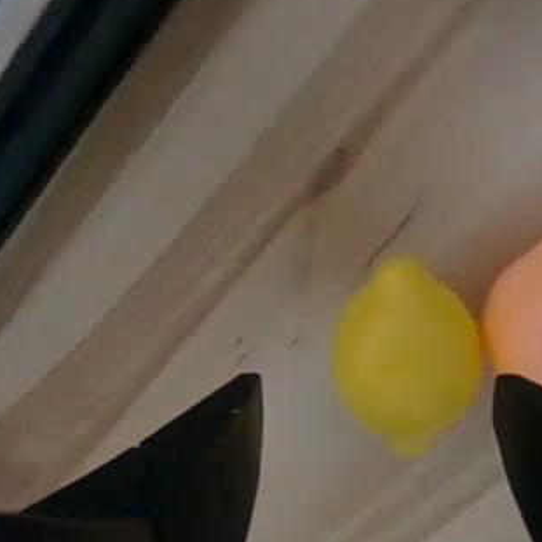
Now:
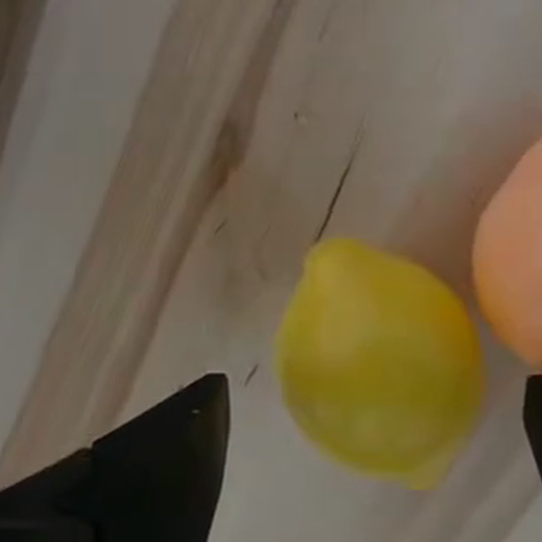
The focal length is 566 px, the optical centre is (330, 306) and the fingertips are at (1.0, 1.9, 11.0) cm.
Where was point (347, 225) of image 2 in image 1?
[406, 247]
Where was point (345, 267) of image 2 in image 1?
[411, 280]
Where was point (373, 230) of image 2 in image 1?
[424, 255]
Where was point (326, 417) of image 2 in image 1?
[360, 384]
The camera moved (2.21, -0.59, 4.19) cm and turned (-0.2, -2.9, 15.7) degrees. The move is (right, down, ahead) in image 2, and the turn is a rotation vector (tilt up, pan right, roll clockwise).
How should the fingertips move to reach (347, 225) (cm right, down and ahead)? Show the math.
Same point in image 1: (406, 247)
Lens distortion: small
Without the rotation = (406, 247) rotated by (0.2, 2.9, -15.7) degrees = (416, 222)
Parallax in x = 416 - 347 = 69 px
Pixels from centre = 416 - 330 = 86 px
Depth = (focal length * move right - pixels from centre * move ahead) / parallax = (566 * 2.21 - 86 * 4.19) / 69 = (1250.86 - 360.34) / 69 = 890.52 / 69 = 12.9 cm
Right of the camera = (x - centre x) * depth / focal length = (347 - 330) * 12.9 / 566 = 0.4 cm
Down from the camera = (y - centre y) * depth / focal length = (225 - 306) * 12.9 / 566 = -1.8 cm
Offset = (right, down, depth) - fingertips = (0.4, -1.8, 12.9) - (1.0, 1.9, 11.0) = (-0.6, -3.7, 1.9) cm
Is that point where the fingertips would close? no
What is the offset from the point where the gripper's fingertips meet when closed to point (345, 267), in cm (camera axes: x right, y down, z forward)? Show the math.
Same point in image 1: (411, 280)
Lens distortion: small
Without the rotation = (411, 280) rotated by (0.2, 2.9, -15.7) degrees = (430, 253)
Parallax in x = 430 - 345 = 85 px
Pixels from centre = 430 - 330 = 100 px
Depth = (focal length * move right - pixels from centre * move ahead) / parallax = (566 * 2.21 - 100 * 4.19) / 85 = (1250.86 - 419) / 85 = 831.86 / 85 = 9.8 cm
Right of the camera = (x - centre x) * depth / focal length = (345 - 330) * 9.8 / 566 = 0.3 cm
Down from the camera = (y - centre y) * depth / focal length = (267 - 306) * 9.8 / 566 = -0.7 cm
Offset = (right, down, depth) - fingertips = (0.3, -0.7, 9.8) - (1.0, 1.9, 11.0) = (-0.7, -2.6, -1.2) cm
Is that point where the fingertips would close? no
